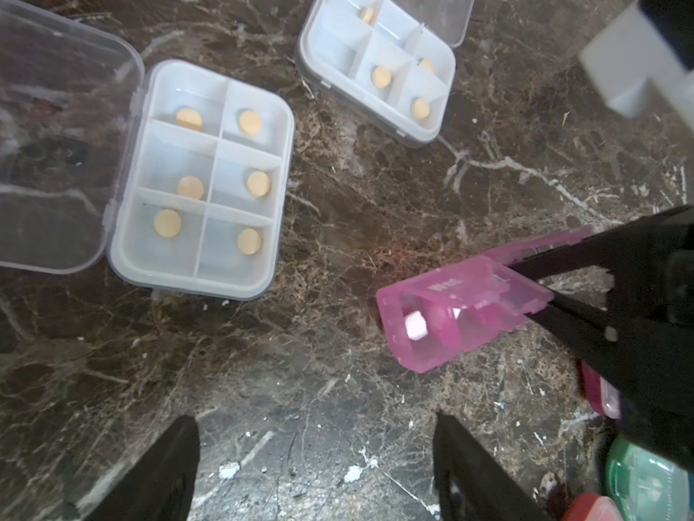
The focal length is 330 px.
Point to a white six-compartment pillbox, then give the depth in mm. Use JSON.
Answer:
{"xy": [204, 179], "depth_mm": 140}

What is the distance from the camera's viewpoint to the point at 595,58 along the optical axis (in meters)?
0.129

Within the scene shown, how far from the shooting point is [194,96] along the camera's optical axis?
144mm

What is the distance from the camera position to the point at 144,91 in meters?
0.137

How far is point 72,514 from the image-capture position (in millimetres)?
120

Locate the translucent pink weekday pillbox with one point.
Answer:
[454, 312]

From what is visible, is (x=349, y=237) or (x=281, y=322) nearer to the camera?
(x=281, y=322)

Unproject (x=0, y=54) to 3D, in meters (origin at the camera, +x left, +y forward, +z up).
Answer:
(0.143, 0.119, 0.079)

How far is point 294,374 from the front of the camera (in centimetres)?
16.5

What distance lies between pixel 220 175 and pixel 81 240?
0.064 metres

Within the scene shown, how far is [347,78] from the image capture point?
0.576ft

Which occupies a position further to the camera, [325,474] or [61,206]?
[325,474]

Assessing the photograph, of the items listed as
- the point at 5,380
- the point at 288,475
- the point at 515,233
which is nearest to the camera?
the point at 5,380

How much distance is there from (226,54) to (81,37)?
64 millimetres

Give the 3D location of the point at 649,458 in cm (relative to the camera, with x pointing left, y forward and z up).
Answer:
(-20.7, 25.4, -12.7)

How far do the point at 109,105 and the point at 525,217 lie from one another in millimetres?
263

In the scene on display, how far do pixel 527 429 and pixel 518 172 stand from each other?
16.5 cm

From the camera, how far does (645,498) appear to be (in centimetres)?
24.7

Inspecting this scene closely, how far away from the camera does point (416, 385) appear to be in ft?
0.642
